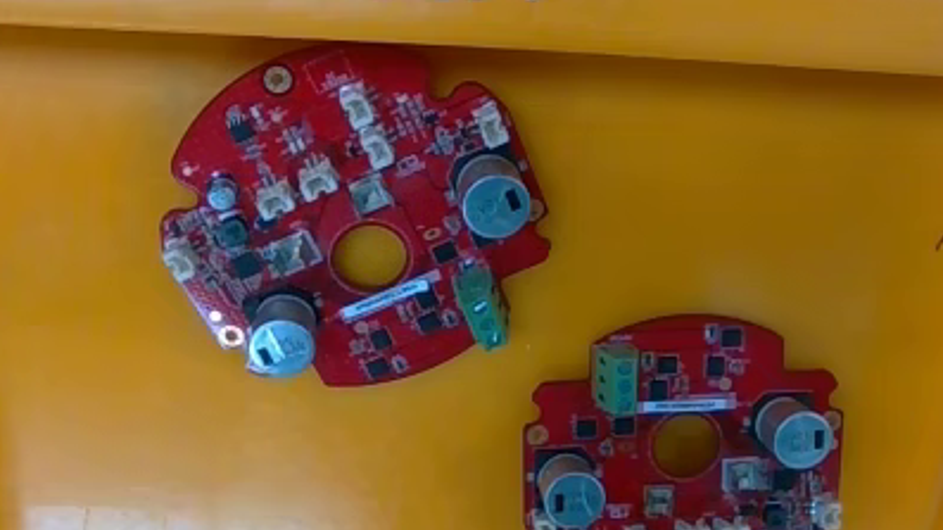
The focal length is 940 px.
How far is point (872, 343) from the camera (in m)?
0.26
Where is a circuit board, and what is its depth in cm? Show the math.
Pixel: (754, 455)
Endpoints: (526, 467), (839, 467)
Apparent size = 839 - 526 = 313 px
Real size ≈ 8.9 cm
Distance = focal length · real size / apparent size = 940 · 8.9 / 313 = 26.7 cm
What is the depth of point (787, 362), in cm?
26.2
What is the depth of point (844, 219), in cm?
24.8
